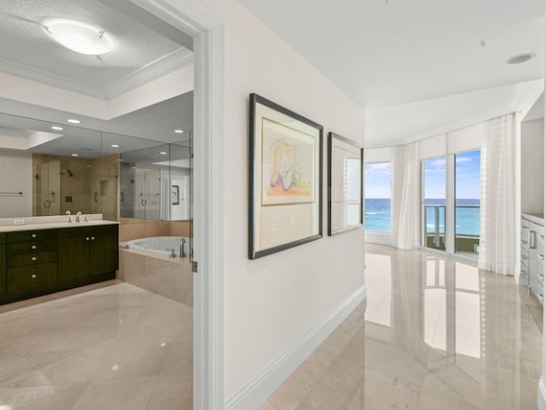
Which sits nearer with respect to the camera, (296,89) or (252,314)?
(252,314)

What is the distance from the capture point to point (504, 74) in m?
2.76

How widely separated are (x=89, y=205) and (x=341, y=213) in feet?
13.0

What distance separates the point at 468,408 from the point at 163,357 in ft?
6.96

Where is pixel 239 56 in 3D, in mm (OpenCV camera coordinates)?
(-194, -849, 1699)

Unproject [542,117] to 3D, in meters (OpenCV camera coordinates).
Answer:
(3.81, -1.24, 4.38)

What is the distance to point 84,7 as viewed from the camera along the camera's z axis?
209 cm

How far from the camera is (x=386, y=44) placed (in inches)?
85.5

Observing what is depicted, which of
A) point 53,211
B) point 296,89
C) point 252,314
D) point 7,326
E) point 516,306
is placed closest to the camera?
point 252,314

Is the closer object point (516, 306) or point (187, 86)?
point (187, 86)

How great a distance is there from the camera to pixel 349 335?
277 cm

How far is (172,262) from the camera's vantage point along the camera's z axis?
149 inches

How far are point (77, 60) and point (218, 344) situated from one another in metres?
3.01

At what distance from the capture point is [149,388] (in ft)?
6.52

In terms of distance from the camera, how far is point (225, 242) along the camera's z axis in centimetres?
161

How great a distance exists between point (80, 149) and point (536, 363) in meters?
5.85

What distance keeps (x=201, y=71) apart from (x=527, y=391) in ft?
9.20

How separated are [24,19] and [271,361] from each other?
3.11m

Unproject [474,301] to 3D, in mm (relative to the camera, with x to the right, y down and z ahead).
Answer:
(2389, 1153, 3642)

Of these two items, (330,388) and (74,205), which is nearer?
(330,388)

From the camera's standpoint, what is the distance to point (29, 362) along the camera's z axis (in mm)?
2259

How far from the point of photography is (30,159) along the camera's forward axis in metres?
4.00

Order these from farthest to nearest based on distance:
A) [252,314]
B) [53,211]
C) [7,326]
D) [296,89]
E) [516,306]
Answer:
[53,211] > [516,306] > [7,326] > [296,89] > [252,314]
